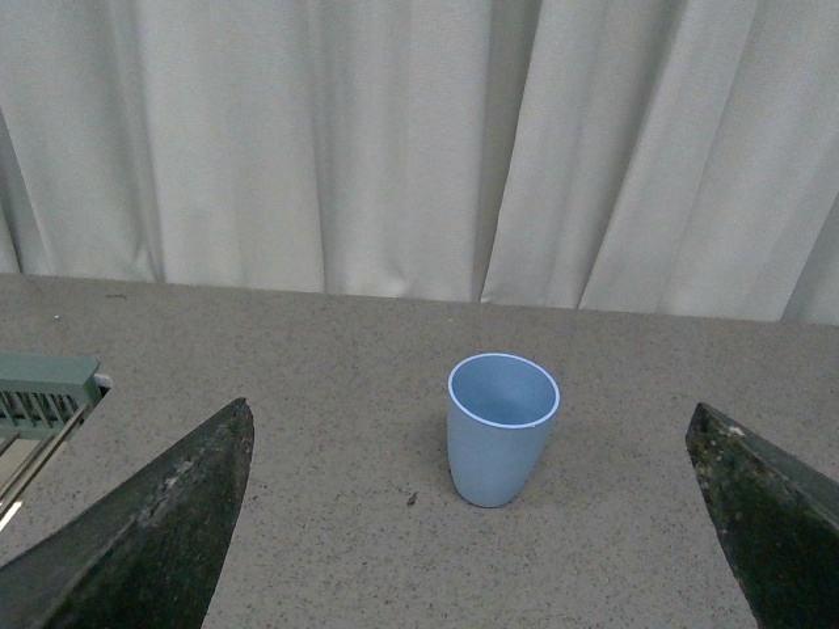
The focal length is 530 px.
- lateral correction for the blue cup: Right.
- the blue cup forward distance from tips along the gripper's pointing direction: 0.18 metres.
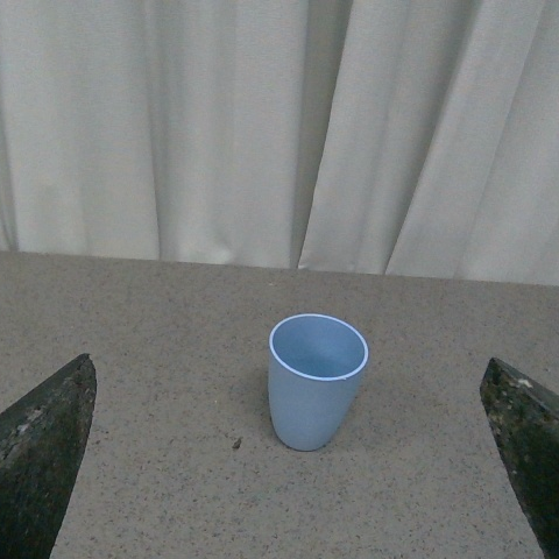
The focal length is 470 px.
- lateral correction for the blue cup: Right.
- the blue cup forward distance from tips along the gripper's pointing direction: 0.19 metres.
